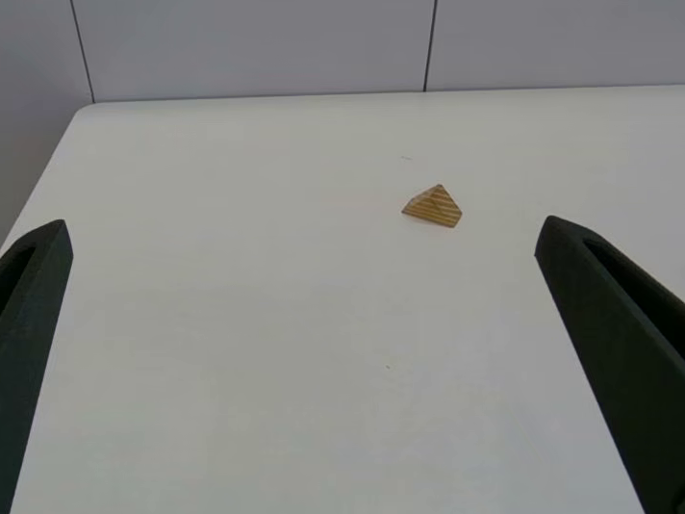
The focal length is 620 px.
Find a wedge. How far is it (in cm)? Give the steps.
Pixel: (432, 207)
Endpoints: (413, 197), (461, 211)
Size in pixels = √((461 − 413)² + (211 − 197)²) = 50 px
Actual size ≈ 4.3 cm
Depth = focal length × actual size / size in pixels = 620 × 4.3 / 50 = 53.3 cm
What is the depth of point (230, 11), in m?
0.67
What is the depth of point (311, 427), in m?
0.38
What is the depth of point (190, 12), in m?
0.67
